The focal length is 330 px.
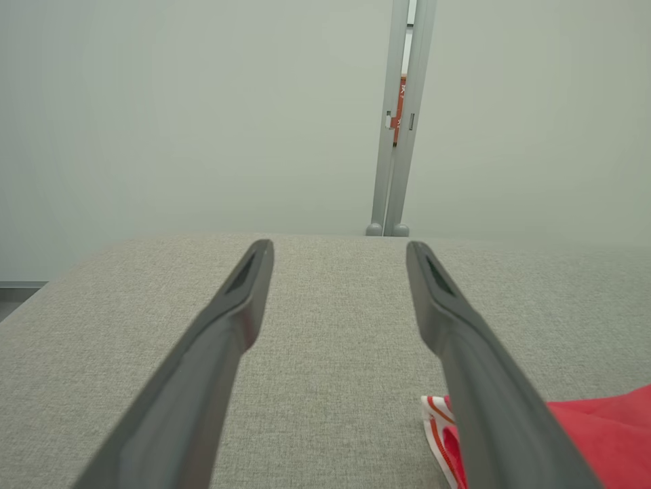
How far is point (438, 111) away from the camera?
2.293 ft

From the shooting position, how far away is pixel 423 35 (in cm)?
63.0

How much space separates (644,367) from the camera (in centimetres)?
27.2

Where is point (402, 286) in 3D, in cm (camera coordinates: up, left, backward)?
(-4.6, -8.4, -36.2)

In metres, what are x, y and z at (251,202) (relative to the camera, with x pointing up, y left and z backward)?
(0.099, 0.173, -0.782)

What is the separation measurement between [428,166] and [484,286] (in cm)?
45.7

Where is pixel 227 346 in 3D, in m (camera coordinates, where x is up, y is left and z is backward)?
(-0.023, 0.022, -0.074)

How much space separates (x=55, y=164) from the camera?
712mm

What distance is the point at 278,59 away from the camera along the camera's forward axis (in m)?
0.64

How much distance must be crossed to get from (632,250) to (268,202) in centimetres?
68.2

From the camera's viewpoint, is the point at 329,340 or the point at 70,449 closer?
the point at 70,449

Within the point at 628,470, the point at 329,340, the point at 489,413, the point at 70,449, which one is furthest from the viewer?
the point at 329,340

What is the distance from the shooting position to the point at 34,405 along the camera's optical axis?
237 mm

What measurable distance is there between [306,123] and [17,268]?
821mm

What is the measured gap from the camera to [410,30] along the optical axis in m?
0.63

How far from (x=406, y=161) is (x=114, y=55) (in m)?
0.64

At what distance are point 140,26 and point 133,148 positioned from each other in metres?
0.24

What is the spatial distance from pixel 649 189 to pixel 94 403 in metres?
1.17

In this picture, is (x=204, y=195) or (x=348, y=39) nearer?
(x=348, y=39)

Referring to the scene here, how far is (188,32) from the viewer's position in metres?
0.61

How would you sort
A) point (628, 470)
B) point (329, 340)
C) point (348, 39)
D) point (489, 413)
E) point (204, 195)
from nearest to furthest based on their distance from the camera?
point (489, 413) → point (628, 470) → point (329, 340) → point (348, 39) → point (204, 195)

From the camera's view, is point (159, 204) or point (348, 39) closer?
point (348, 39)

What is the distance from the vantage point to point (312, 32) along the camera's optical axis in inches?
24.58
